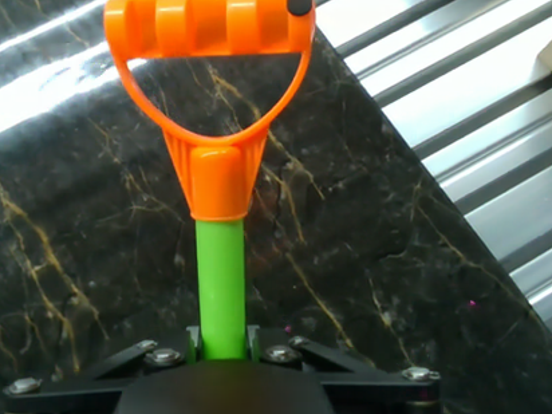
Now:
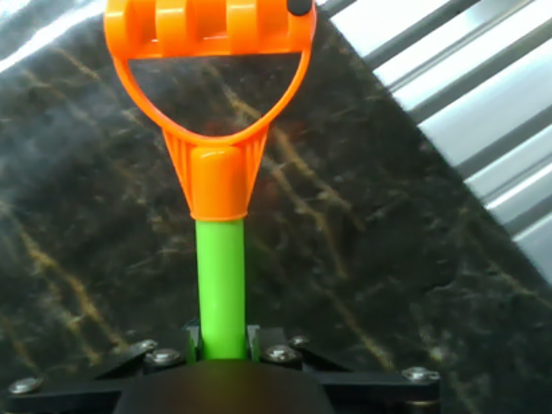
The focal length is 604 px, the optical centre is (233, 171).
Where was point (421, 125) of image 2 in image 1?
[383, 109]
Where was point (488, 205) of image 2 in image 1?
[440, 184]
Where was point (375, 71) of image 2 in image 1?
[345, 60]
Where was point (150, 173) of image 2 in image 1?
[128, 135]
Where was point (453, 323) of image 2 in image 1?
[403, 290]
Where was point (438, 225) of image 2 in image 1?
[394, 199]
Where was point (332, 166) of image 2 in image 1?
[300, 140]
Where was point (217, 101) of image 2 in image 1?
[197, 75]
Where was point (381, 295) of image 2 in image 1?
[337, 260]
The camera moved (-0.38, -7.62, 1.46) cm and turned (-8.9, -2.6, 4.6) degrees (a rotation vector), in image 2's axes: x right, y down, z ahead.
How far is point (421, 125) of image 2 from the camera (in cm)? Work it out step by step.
Match in image 1: (383, 109)
Lens distortion: small
Corrected for the turn = (383, 109) rotated by (8.9, 2.6, -4.6) degrees = (408, -3)
Disparity in y = -3 - 125 = -128 px
Pixels from centre = -3 - 171 = -174 px
Depth = (focal length · move down - pixels from centre · move ahead) / disparity = (604 · (-7.62) - (-174) · 1.46) / (-128) = (-4602.48 - (-254.04)) / (-128) = -4348.44 / (-128) = 34.0 cm
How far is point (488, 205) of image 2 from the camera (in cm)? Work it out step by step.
Match in image 1: (440, 184)
Lens distortion: small
Corrected for the turn = (440, 184) rotated by (8.9, 2.6, -4.6) degrees = (470, 71)
Disparity in y = 71 - 205 = -134 px
Pixels from centre = 71 - 171 = -100 px
Depth = (focal length · move down - pixels from centre · move ahead) / disparity = (604 · (-7.62) - (-100) · 1.46) / (-134) = (-4602.48 - (-146)) / (-134) = -4456.48 / (-134) = 33.3 cm
